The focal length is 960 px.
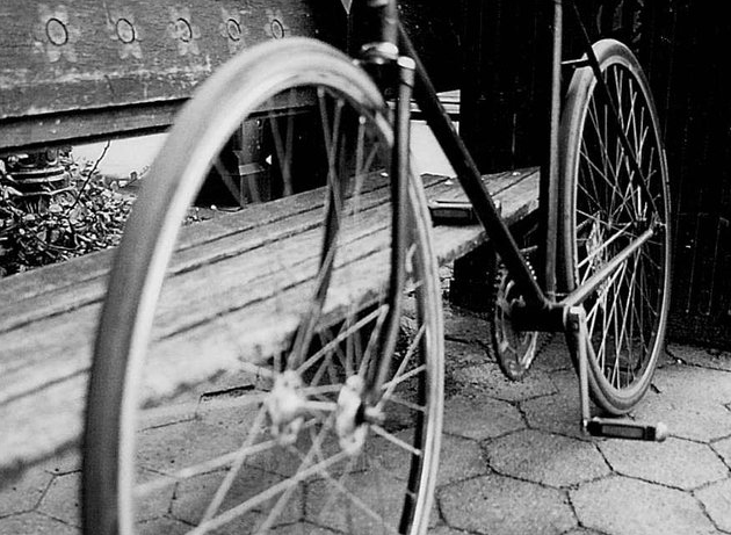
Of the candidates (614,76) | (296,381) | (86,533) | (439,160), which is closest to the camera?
(86,533)

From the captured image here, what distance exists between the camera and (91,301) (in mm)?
1445

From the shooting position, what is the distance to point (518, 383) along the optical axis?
3087 millimetres

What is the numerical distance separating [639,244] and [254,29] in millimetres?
1211

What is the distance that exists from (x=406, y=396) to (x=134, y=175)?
2.49m

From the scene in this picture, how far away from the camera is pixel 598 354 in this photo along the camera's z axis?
2.75m

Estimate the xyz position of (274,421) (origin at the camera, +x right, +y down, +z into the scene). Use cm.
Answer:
(-12, 21, 129)

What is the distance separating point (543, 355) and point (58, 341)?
2.35 metres

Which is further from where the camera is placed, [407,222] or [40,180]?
[40,180]

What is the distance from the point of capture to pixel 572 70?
11.1 ft

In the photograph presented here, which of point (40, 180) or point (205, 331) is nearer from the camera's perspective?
point (205, 331)

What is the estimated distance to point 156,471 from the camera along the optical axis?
243 cm

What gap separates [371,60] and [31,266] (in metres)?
2.53

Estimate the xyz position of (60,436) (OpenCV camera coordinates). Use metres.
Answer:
(-0.33, 0.19, 1.02)

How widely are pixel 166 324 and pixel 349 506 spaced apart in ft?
3.29

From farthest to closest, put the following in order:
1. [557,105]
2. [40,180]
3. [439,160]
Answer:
1. [439,160]
2. [40,180]
3. [557,105]

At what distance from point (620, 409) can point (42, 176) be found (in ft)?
7.84

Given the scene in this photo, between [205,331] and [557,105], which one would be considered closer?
[205,331]

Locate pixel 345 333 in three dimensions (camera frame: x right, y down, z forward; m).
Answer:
(-0.03, 0.11, 1.56)

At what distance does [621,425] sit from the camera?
237 centimetres

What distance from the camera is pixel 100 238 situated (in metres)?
3.95

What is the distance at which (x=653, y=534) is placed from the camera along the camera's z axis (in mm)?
2205

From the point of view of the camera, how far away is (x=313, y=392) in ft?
4.74
